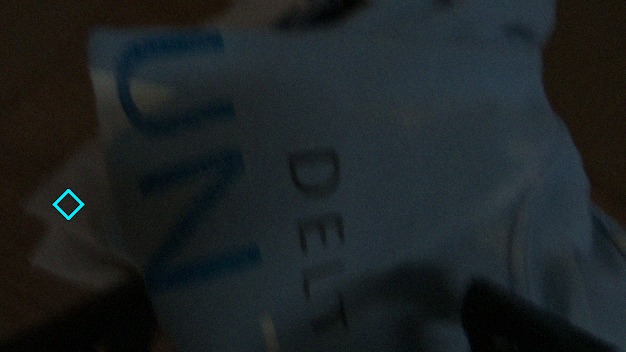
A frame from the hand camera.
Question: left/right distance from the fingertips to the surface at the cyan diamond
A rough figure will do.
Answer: Left 16 centimetres.

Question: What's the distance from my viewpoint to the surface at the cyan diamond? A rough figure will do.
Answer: 20 centimetres.

